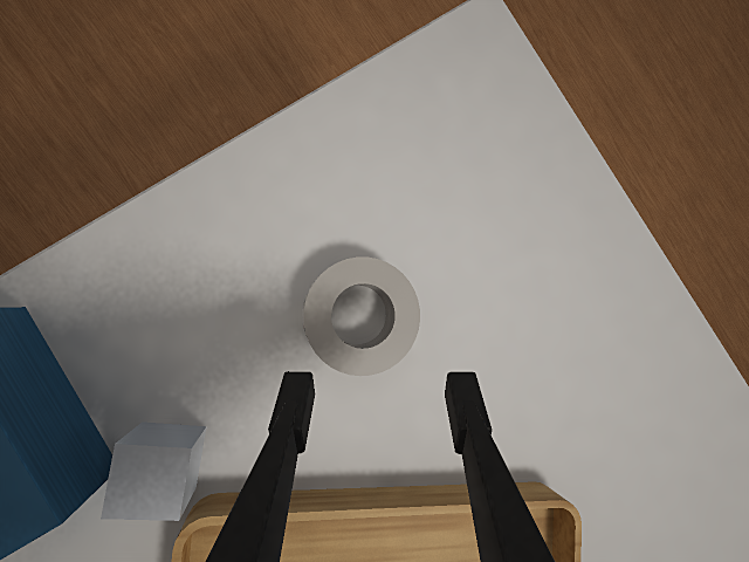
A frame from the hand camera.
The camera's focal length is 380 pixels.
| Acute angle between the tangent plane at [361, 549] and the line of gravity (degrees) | 90 |
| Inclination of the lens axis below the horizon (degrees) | 77 |
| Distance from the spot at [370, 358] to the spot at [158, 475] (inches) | 4.0 |
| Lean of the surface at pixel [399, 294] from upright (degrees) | 90 |
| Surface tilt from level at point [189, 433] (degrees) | 90 |
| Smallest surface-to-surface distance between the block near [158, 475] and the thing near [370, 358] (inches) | 2.5 |
